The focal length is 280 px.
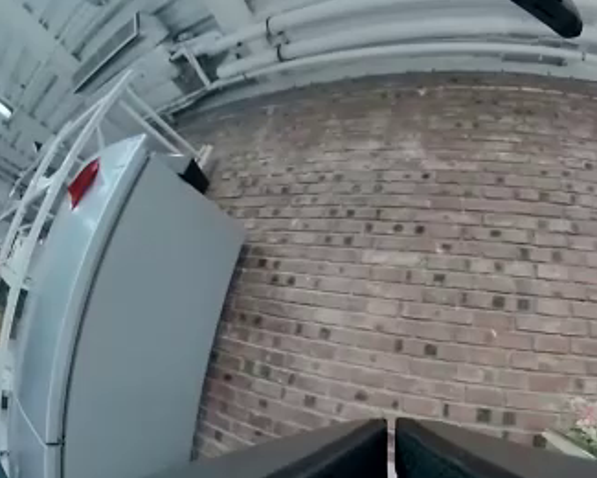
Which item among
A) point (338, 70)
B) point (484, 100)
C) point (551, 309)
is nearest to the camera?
point (551, 309)

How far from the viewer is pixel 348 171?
1249mm

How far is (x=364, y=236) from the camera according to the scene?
1054 millimetres

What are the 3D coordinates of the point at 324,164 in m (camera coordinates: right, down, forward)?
(0.112, -0.355, 1.339)

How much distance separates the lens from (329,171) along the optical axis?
51.22 inches

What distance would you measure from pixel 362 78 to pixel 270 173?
0.810m

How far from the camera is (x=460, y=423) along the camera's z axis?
0.603m

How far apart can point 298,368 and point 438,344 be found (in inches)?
19.70

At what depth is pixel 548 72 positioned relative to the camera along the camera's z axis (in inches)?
40.82

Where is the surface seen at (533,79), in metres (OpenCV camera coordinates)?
(1.142, -0.920, 1.052)

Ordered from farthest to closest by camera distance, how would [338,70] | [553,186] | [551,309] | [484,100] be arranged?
[338,70] > [484,100] > [553,186] > [551,309]

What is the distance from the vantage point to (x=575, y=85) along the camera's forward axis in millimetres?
923

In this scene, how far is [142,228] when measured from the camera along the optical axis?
33.84 inches

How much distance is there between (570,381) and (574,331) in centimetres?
16.2

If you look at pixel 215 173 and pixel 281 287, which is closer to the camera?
pixel 281 287

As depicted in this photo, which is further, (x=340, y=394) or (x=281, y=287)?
(x=281, y=287)

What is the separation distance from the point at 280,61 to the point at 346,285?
4.668ft

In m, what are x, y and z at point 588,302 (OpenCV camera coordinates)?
(0.899, 0.173, 0.548)

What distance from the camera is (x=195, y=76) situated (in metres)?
2.009

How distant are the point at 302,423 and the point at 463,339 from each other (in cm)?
62.4

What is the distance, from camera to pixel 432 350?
0.745m

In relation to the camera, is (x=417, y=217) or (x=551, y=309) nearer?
(x=551, y=309)

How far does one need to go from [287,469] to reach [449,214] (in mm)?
1043
